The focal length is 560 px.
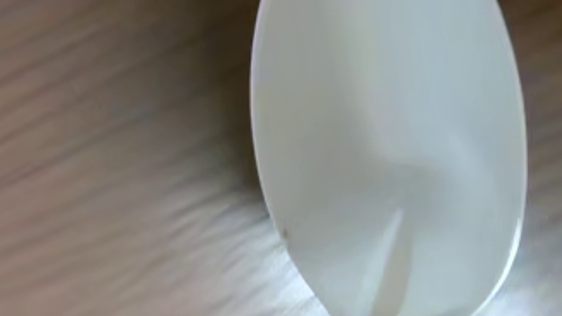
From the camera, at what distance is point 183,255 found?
0.11 meters

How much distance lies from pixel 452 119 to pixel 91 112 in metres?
0.06

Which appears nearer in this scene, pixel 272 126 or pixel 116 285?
pixel 272 126

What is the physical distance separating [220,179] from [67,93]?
0.03m

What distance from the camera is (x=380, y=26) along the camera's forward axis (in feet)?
0.24

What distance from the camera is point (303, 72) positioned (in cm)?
7.7

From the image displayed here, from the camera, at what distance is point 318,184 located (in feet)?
0.26

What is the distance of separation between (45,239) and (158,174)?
0.092 ft

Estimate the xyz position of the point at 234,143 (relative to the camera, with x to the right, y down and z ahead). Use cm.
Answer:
(-0.7, -0.2, 9.5)

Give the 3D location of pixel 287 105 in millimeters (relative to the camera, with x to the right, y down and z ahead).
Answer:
(1, -7, 79)

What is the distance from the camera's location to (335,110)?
0.08m

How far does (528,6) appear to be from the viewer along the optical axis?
0.08 meters

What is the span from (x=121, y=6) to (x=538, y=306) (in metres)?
0.09

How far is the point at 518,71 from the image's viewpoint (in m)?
0.08

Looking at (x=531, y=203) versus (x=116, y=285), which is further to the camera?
(x=116, y=285)

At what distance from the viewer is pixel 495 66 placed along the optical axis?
0.234 ft

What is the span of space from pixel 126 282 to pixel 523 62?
0.08 m

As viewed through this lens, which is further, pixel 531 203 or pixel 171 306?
pixel 171 306

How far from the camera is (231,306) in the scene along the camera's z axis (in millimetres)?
109

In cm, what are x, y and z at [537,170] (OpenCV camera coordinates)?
(4.1, 0.2, 8.4)
